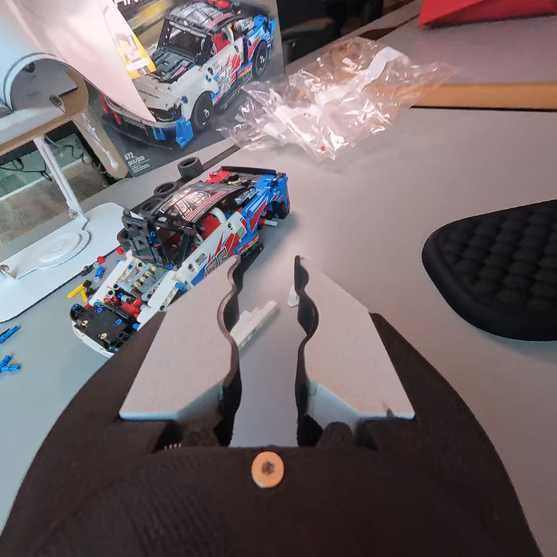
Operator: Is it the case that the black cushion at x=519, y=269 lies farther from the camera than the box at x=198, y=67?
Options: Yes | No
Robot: No
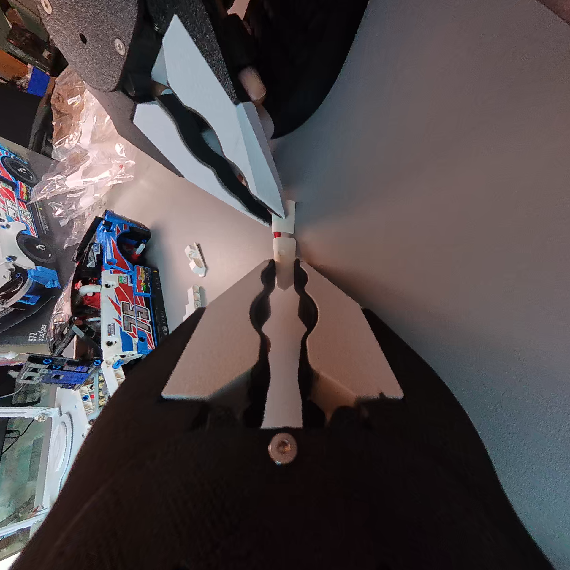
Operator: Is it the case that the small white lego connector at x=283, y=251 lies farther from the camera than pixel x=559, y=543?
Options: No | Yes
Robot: Yes
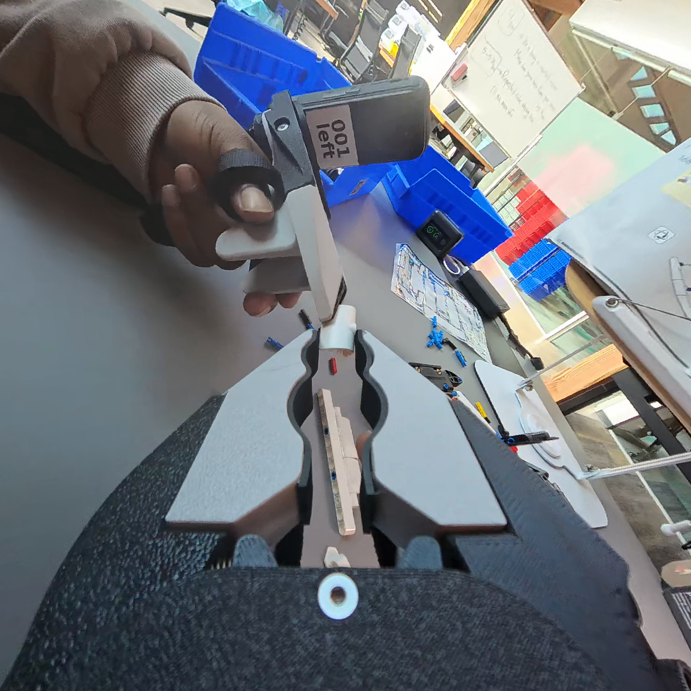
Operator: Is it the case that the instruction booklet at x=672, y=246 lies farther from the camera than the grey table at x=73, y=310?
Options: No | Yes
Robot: Yes
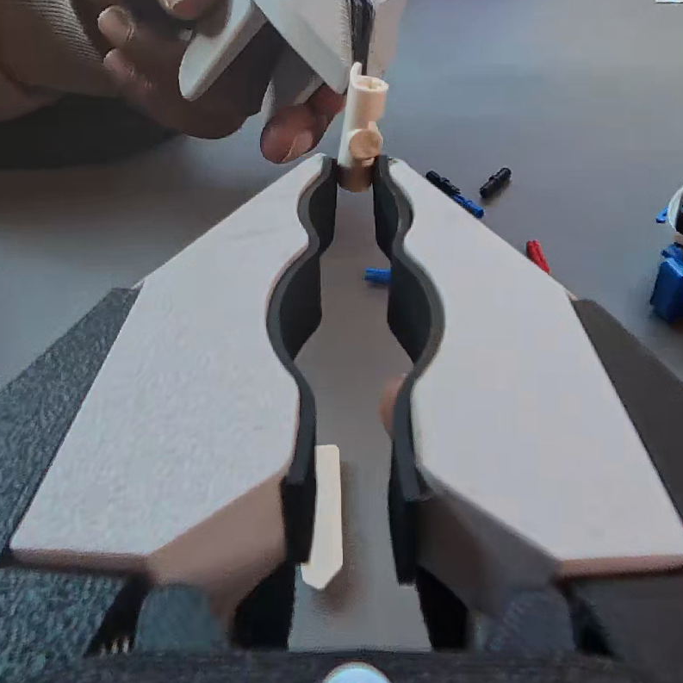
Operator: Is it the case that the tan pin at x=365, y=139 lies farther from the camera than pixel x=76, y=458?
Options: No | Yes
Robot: Yes
